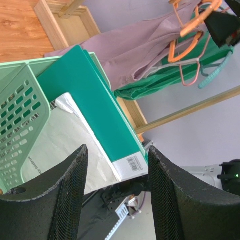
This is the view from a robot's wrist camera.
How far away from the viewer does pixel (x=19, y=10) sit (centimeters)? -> 68.7 cm
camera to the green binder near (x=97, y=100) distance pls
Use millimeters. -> 360 mm
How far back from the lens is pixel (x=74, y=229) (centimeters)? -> 10.7 cm
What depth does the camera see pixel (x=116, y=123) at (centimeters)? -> 36.2 cm
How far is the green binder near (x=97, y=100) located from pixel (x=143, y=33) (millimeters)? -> 346 mm
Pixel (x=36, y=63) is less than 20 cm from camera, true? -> No
